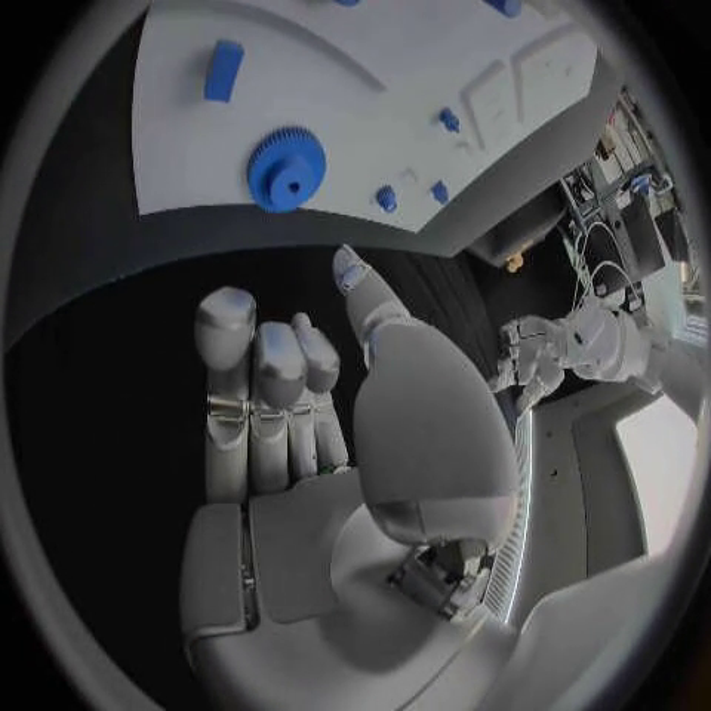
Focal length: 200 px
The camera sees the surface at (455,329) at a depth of 145.5 cm.
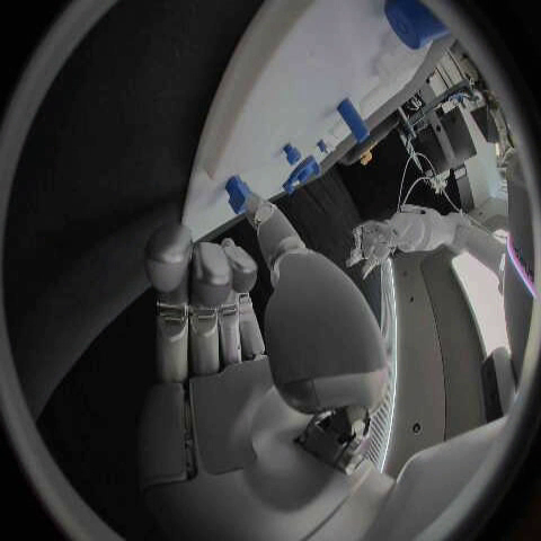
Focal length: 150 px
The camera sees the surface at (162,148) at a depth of 5.9 cm.
